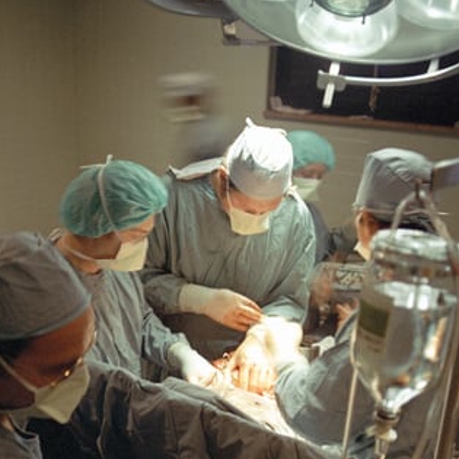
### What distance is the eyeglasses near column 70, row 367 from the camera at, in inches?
around 62.4 in

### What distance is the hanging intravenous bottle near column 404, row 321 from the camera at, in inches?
around 43.0 in

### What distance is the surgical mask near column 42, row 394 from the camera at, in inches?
around 61.5 in

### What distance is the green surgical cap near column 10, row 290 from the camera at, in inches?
around 58.3 in

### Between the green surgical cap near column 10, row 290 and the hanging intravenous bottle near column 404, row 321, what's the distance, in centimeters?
around 67.6 cm

